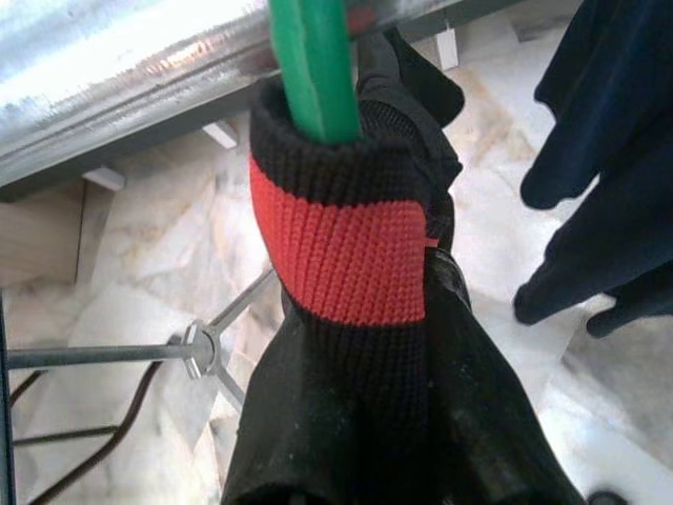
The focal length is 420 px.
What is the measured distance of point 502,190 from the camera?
0.794 meters

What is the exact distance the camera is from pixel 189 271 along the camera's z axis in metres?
1.009

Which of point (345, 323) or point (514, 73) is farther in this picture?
point (514, 73)

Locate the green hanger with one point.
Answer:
(313,68)

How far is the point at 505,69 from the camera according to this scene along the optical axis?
851 mm

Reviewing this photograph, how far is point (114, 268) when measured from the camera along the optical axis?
1104 millimetres

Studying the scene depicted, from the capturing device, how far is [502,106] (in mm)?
835

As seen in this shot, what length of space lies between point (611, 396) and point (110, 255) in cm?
115.2

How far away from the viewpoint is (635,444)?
2.061 ft

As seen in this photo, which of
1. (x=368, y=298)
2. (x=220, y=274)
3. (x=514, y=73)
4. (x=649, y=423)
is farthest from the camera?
(x=220, y=274)

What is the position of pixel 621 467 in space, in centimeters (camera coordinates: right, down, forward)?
(42.7, 31.4, 62.7)

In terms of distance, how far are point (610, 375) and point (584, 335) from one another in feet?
0.226

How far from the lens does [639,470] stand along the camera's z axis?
61.9 cm

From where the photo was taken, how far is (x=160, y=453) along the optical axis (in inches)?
35.76

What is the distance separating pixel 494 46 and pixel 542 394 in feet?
2.249

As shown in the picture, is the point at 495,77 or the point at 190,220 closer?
the point at 495,77

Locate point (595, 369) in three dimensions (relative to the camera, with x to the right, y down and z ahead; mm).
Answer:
(414, 180, 668)

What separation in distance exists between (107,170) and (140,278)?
1.025 feet
